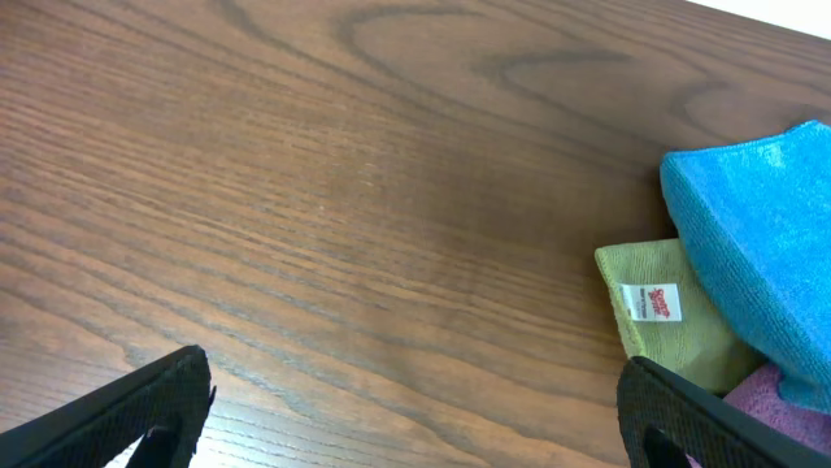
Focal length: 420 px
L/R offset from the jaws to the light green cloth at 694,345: Right by 16.1 cm
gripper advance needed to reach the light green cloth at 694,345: 12.0 cm
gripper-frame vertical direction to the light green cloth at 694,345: Down
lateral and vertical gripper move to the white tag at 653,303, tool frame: Right by 13.8 cm, down by 6.6 cm
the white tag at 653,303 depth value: 24.0 cm
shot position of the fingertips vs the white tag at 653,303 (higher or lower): Lower
